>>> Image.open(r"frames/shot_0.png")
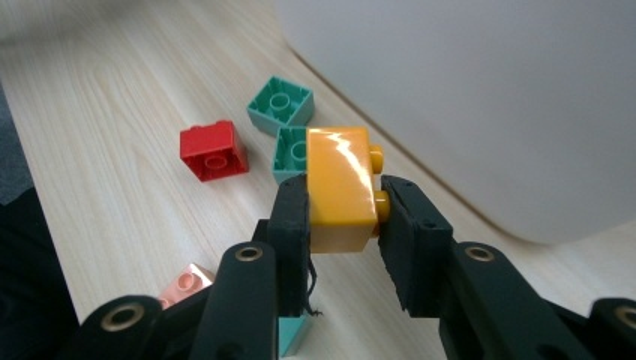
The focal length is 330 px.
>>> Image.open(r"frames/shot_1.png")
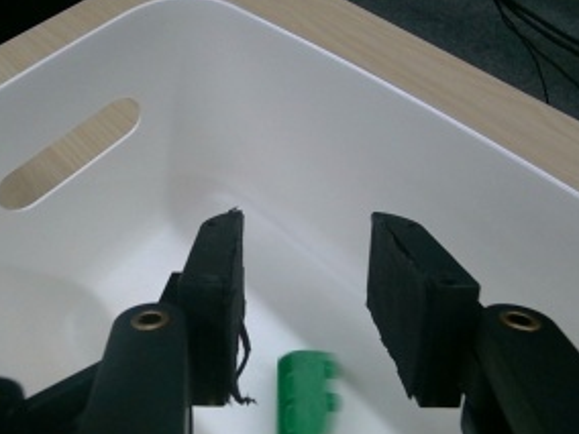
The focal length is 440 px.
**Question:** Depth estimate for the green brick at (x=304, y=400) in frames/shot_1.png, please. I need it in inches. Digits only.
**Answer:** 9.4

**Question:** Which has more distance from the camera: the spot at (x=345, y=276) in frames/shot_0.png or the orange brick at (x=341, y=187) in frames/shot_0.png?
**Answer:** spot at (x=345, y=276) in frames/shot_0.png

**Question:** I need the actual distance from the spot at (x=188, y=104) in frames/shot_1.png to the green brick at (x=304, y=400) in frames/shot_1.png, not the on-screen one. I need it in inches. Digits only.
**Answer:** 6.9

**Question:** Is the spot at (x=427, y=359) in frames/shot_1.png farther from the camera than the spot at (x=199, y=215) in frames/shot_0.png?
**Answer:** nope

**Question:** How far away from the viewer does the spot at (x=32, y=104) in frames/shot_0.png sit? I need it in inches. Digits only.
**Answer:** 10.1

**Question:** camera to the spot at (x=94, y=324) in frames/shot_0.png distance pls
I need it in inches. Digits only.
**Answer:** 2.2

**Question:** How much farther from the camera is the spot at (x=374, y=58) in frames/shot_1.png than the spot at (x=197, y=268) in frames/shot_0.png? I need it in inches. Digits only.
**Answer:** 9.3

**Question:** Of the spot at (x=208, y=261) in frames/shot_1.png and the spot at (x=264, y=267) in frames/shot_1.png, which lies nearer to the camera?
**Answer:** spot at (x=208, y=261) in frames/shot_1.png

